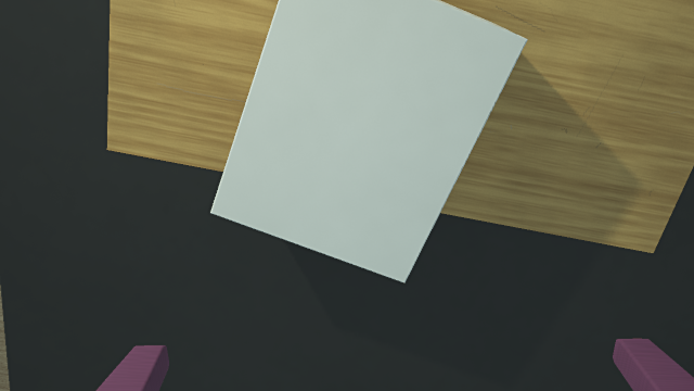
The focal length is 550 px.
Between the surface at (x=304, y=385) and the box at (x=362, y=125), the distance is 24.7 centimetres.
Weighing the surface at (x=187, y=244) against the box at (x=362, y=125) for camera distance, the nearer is the box at (x=362, y=125).
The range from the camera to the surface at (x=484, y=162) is 35.9 centimetres.
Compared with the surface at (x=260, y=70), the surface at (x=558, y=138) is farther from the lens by 8.4 centimetres.
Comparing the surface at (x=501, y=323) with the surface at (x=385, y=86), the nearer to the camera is the surface at (x=385, y=86).
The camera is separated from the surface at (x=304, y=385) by 43.6 centimetres.
